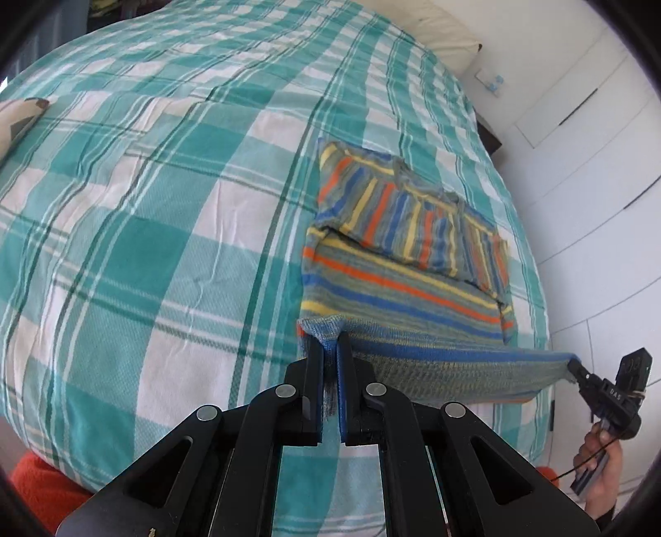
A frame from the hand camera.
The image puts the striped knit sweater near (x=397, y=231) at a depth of 12.8in.
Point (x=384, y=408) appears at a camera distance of 2.7in.
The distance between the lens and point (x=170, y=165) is 9.2in.
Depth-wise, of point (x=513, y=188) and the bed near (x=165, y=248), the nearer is the bed near (x=165, y=248).
